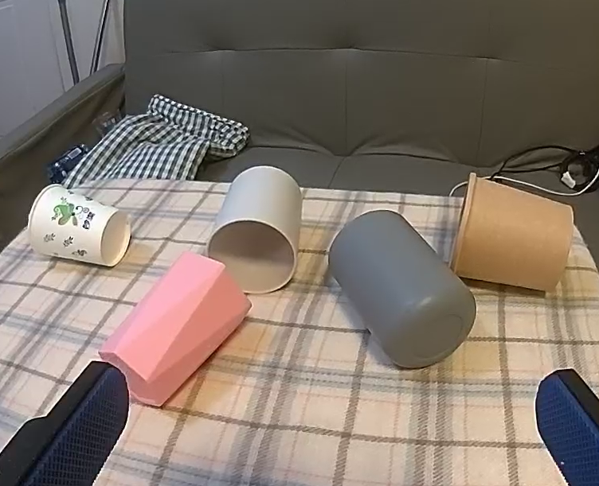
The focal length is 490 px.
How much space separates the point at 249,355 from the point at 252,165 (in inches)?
29.18

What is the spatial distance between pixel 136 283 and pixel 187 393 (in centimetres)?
13.8

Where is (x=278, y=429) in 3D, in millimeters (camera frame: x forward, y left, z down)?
(289, 14, 116)

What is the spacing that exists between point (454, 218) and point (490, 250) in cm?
13.2

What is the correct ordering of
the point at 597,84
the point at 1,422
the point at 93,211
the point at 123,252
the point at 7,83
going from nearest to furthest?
the point at 1,422 < the point at 93,211 < the point at 123,252 < the point at 597,84 < the point at 7,83

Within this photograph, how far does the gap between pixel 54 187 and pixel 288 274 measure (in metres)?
0.242

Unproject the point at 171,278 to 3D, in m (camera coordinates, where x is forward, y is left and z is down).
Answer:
(0.323, 0.086, 0.024)

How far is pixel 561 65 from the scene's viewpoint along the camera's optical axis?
0.863 metres

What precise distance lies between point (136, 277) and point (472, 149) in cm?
80.1

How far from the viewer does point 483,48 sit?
900 mm

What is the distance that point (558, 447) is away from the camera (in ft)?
0.291

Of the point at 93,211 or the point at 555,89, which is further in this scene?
the point at 555,89

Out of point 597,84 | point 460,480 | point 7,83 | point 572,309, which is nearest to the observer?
point 460,480

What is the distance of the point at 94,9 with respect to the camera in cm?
122.2

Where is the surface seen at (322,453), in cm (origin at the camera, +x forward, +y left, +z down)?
(27.2, -1.2, 12.5)

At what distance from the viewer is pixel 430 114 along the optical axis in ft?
3.242

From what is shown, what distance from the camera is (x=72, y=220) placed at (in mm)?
407

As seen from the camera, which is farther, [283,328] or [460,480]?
[283,328]

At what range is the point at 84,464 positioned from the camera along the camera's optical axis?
0.084 m

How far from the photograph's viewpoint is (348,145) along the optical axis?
1.069 m

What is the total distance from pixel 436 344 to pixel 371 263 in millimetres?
70

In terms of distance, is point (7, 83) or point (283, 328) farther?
point (7, 83)

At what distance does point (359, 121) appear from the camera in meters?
1.040
